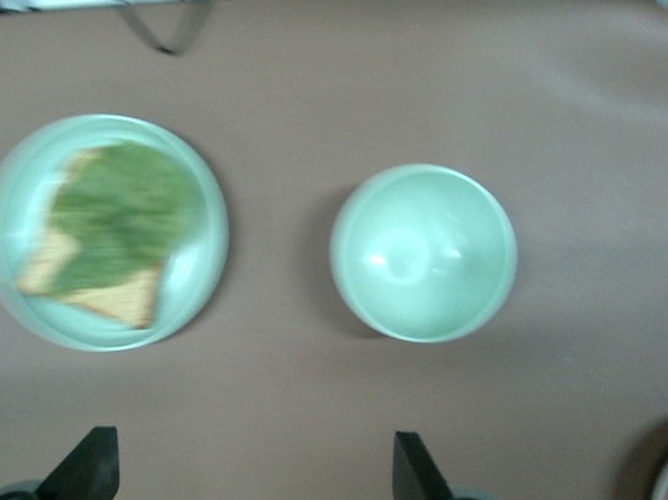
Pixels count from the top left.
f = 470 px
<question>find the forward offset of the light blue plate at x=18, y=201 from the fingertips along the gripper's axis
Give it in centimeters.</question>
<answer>25.0</answer>
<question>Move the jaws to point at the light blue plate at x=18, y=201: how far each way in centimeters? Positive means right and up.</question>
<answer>-22.3, +10.9</answer>
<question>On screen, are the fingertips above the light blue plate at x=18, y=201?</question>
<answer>no</answer>
